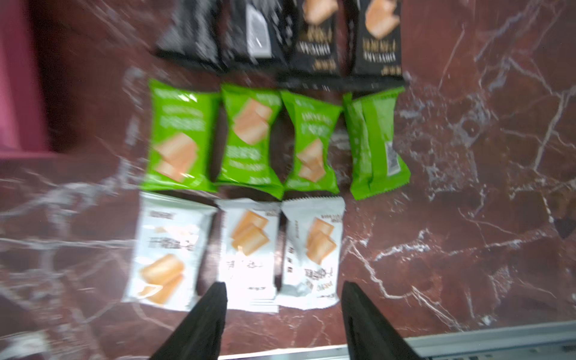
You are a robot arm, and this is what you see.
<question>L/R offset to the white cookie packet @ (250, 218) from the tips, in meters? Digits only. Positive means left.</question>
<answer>0.026</answer>
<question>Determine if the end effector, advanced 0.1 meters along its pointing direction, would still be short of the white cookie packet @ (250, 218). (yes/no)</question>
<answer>no</answer>
